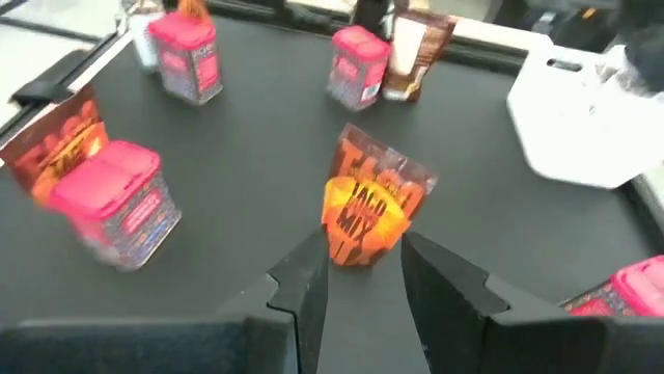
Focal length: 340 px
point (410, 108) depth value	48 cm
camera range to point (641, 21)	34 cm
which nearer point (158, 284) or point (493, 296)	point (493, 296)
